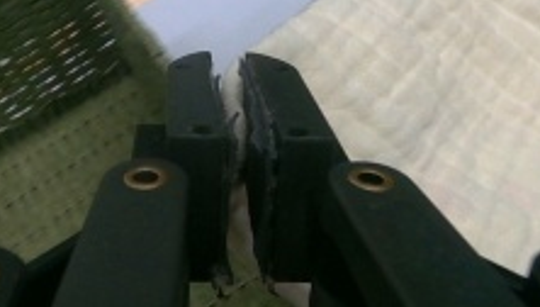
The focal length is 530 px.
- real distance the spot at (324, 230) to the spot at (32, 239): 29.6 cm.
- real distance the spot at (402, 201) to the spot at (353, 235): 1.0 cm.
- real distance the spot at (79, 130) to the spot at (295, 191): 30.6 cm.
- farther from camera (the spot at (402, 201) vs the spot at (32, 239)): The spot at (32, 239).
- camera-to-spot at (324, 230) distance: 8.1 cm.
- closest between the spot at (353, 235) and the spot at (79, 130): The spot at (353, 235).
